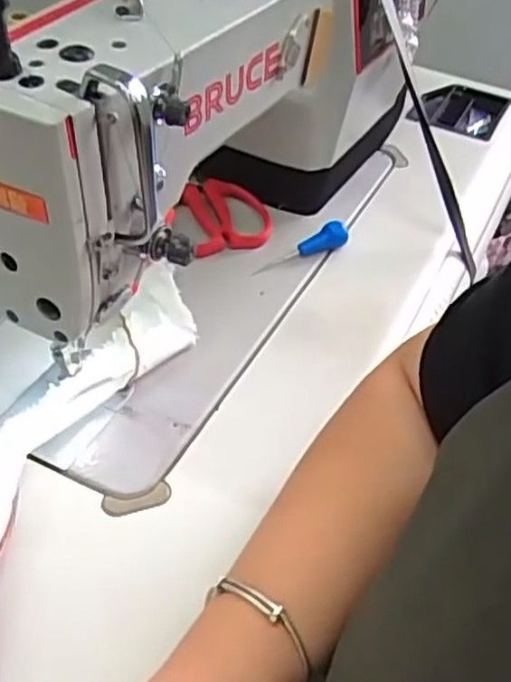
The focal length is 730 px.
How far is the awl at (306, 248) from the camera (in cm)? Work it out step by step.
Opposite edges: (255, 274), (335, 219)
Real size: about 8.3 cm
Size in the image = sqrt((335 - 255)^2 + (274 - 219)^2) = 97 px
Distance = focal length * real size / size in the image = 730 * 8.3 / 97 = 62.5 cm
